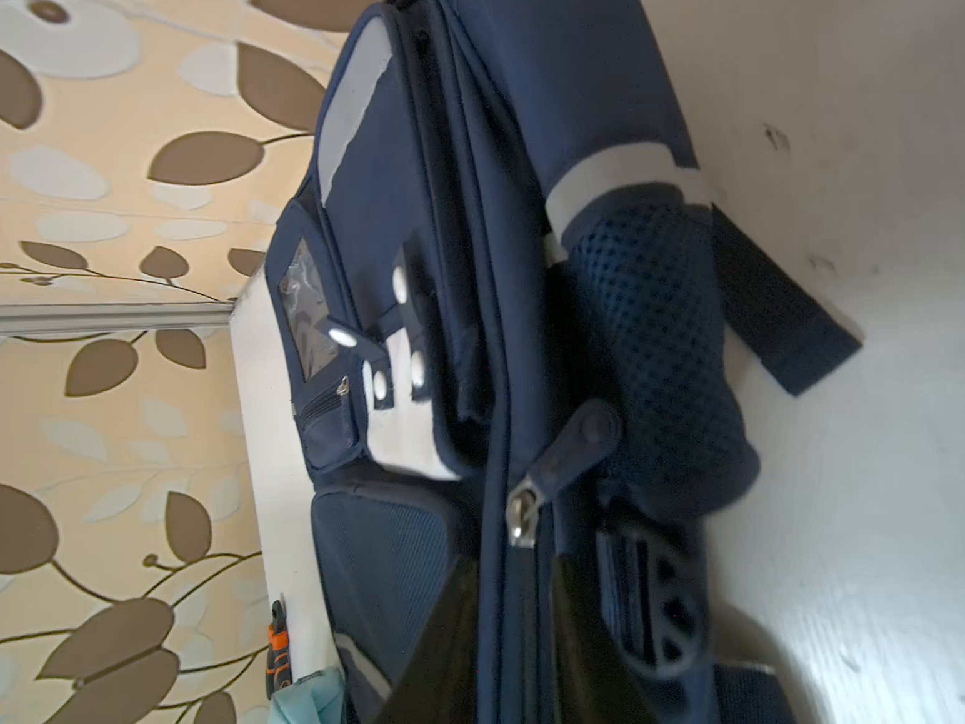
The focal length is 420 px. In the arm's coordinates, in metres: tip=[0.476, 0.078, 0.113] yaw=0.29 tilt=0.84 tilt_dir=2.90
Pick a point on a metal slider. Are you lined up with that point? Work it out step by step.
Metal slider: at (520, 516)
Where the gripper would land, going straight down: (578, 536)
Error right in the picture ~ -0.011 m
Error up in the picture ~ 0.006 m
Picture right, in the arm's axes = (cos(yaw), sin(yaw)) = (cos(0.29), sin(0.29)) = (0.958, 0.286)
Picture up, in the arm's axes = (-sin(yaw), cos(yaw)) = (-0.286, 0.958)
Move = error right * picture right + error up * picture up = -0.011 * (0.958, 0.286) + 0.006 * (-0.286, 0.958) = (-0.012, 0.003) m
New position = tip + move = (0.476, 0.078) + (-0.012, 0.003) = (0.464, 0.081) m
Length of the move = sqrt((-0.012)**2 + 0.003**2) = 0.012 m
Lined up (within 0.02 m)? 0.012 < 0.02, so yes
